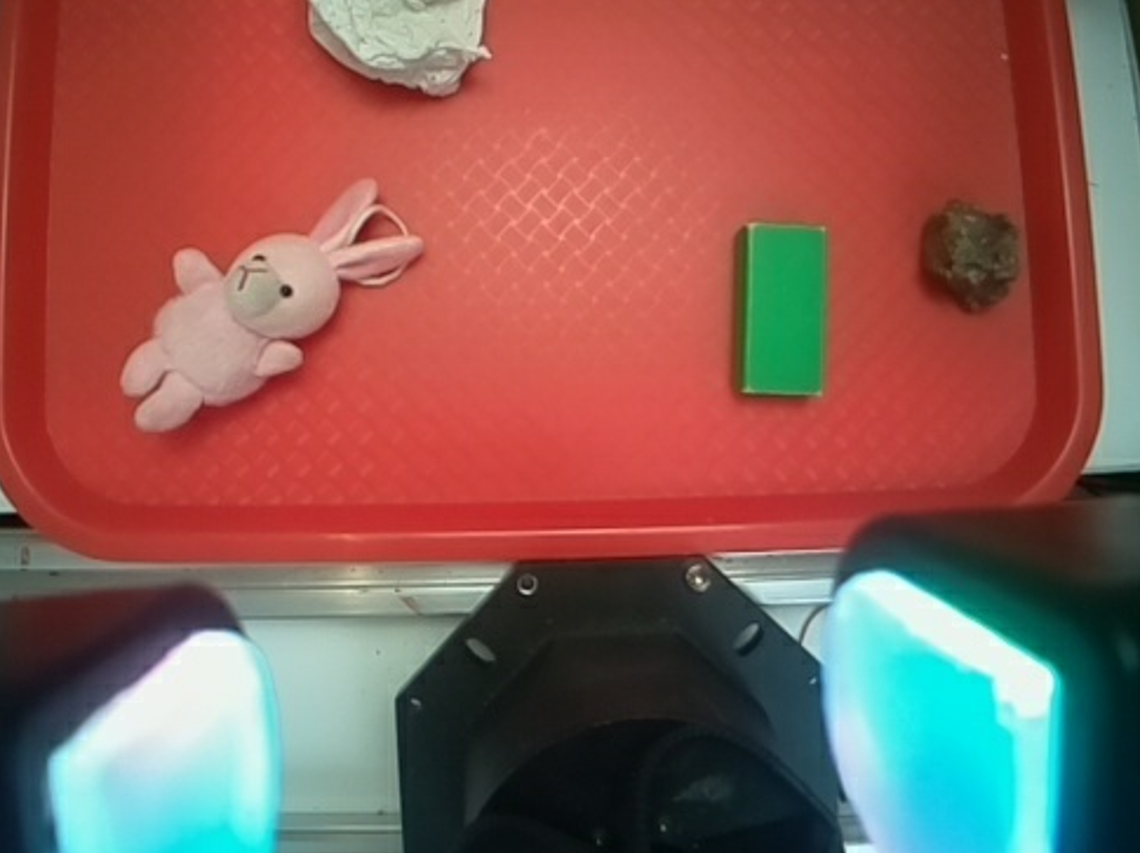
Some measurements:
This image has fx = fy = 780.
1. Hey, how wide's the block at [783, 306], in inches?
1.3 inches
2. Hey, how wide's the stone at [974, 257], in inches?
1.5 inches
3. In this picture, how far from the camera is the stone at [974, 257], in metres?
0.278 metres
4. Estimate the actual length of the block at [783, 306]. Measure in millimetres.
62 millimetres
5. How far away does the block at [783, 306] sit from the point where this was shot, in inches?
11.0 inches
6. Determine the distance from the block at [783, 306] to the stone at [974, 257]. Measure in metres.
0.072 metres
